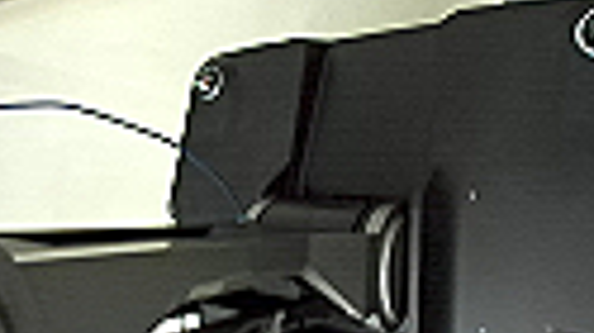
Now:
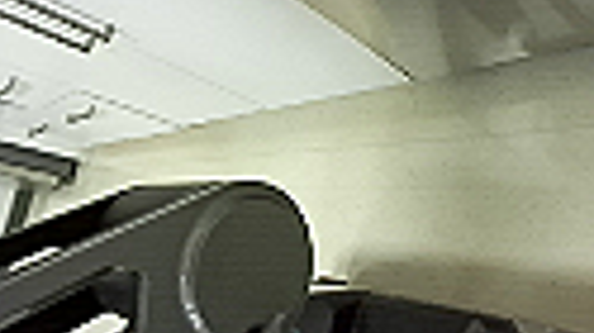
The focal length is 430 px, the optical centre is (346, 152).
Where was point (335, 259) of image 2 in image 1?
hidden
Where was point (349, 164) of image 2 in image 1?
out of view
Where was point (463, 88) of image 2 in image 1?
out of view
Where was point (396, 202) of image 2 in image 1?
out of view
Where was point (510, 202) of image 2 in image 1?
out of view
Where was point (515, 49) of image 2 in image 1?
out of view
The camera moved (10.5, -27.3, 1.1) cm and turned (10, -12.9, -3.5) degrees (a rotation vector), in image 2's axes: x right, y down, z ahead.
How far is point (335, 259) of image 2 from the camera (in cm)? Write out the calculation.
Same point in image 1: hidden, so can't triangulate
Depth ~ 99.0 cm
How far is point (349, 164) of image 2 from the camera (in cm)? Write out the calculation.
Same point in image 1: out of view, so can't triangulate
Depth ~ 104.8 cm
